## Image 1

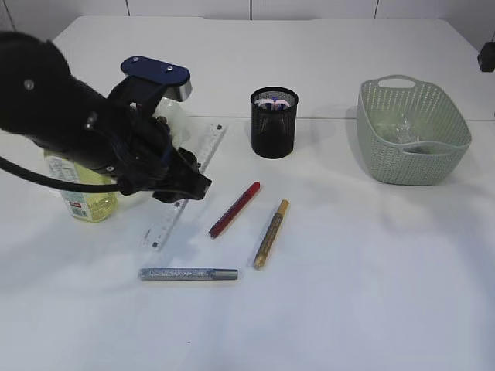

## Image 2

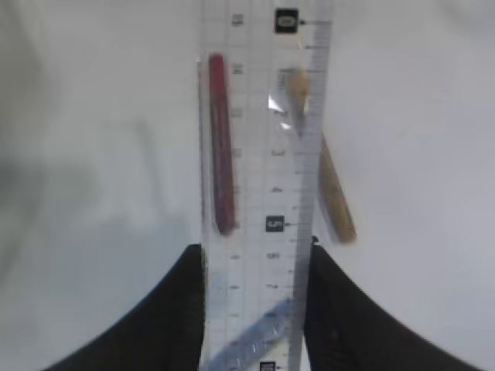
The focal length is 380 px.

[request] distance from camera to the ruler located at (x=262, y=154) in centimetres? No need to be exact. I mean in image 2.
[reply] 10 cm
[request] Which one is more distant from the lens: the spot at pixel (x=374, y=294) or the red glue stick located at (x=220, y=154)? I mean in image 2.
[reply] the spot at pixel (x=374, y=294)
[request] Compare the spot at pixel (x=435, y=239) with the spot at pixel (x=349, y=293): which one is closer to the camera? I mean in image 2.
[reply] the spot at pixel (x=349, y=293)
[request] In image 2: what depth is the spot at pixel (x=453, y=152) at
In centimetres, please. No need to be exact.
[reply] 28 cm
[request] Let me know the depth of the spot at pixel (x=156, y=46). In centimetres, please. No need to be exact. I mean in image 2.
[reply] 29 cm
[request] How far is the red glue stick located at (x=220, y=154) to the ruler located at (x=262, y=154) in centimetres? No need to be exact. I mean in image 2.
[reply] 1 cm
